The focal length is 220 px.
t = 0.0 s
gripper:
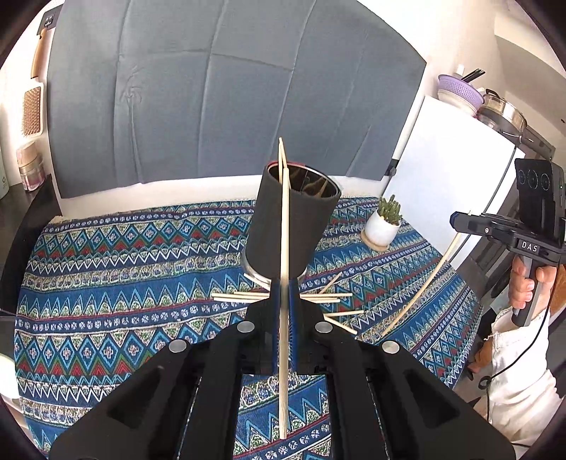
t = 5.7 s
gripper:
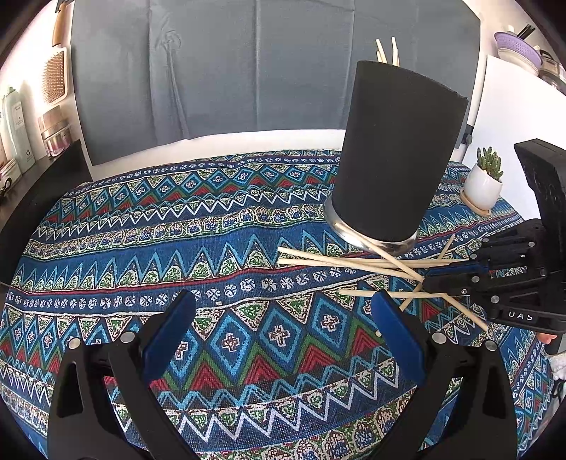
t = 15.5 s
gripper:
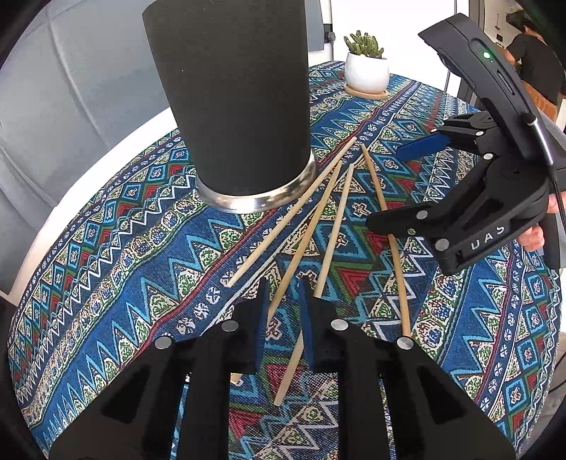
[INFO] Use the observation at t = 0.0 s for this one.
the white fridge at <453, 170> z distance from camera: 0.667 meters
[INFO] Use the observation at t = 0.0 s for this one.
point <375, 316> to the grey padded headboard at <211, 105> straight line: 0.535 meters
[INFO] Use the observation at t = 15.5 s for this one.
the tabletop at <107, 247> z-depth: 0.163 meters
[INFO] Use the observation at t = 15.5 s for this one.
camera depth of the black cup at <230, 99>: 0.100 meters
